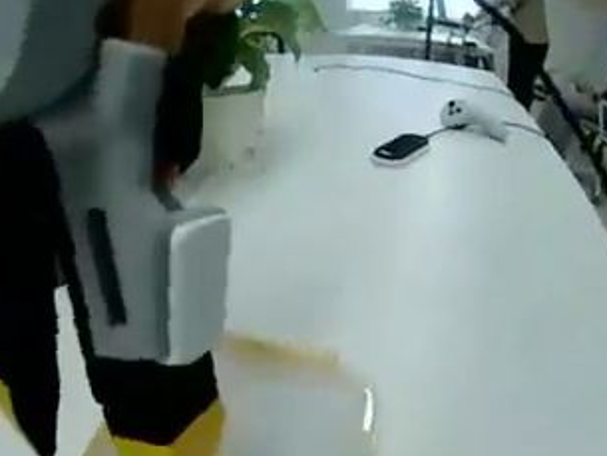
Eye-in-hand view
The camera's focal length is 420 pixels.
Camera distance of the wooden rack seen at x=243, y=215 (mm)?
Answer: no wooden rack visible
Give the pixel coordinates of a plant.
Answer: x=251, y=30
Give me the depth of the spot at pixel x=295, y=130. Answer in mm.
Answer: 687
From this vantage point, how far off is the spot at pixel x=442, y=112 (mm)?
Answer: 722
